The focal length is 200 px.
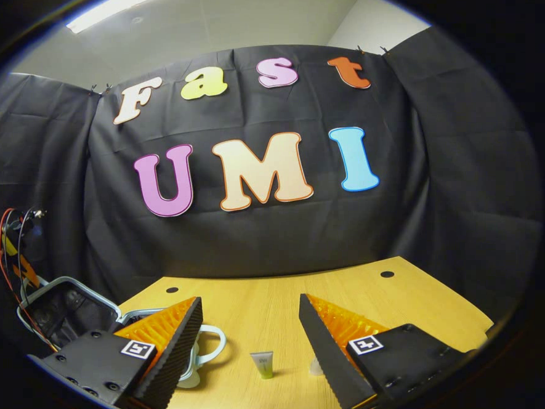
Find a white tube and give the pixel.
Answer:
(314, 367)

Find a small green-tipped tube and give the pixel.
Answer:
(262, 364)

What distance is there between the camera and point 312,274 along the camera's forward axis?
766mm

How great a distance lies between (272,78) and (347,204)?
0.753 metres

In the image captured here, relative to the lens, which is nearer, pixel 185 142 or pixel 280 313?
pixel 280 313

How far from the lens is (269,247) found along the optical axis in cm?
76.2

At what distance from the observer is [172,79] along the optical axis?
2.447 ft

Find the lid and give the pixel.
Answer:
[64, 310]

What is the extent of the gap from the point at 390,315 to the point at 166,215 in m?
0.903

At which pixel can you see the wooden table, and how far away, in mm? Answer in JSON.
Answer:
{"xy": [262, 292], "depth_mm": 654}

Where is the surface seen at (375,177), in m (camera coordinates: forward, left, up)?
(0.752, -0.440, 0.134)

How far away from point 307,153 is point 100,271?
1264 millimetres

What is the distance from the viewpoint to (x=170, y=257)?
757 mm

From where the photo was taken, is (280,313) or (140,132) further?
(140,132)

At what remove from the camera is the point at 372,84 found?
29.81 inches

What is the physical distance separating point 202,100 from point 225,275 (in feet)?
2.968

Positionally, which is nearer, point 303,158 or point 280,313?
point 280,313

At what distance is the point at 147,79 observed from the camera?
0.740m

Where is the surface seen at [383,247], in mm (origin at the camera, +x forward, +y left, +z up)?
(777, -513, -212)

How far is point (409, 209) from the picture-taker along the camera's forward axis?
0.763 m

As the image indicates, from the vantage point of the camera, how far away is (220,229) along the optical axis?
74.9 centimetres
